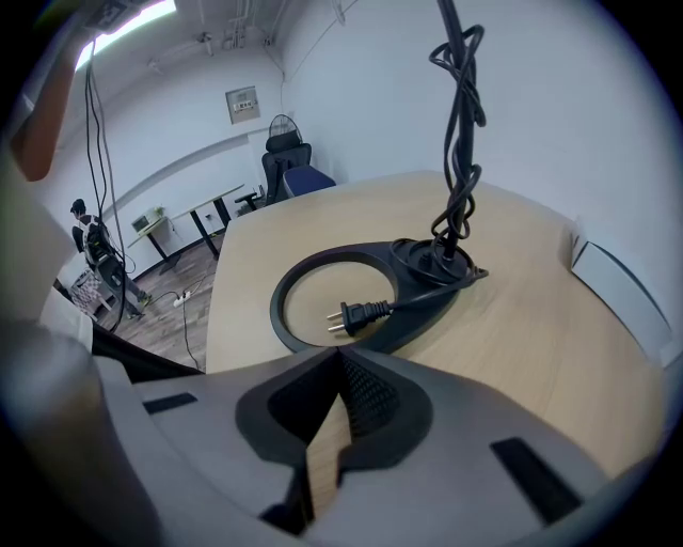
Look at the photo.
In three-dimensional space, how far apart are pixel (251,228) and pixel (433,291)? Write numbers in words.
forty centimetres
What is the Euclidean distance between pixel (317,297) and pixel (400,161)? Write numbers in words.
one hundred thirteen centimetres
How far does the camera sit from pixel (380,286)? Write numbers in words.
seventeen centimetres
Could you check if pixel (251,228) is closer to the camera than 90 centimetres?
yes
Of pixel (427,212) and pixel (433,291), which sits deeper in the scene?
pixel (427,212)
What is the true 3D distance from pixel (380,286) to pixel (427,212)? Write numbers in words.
twenty-five centimetres
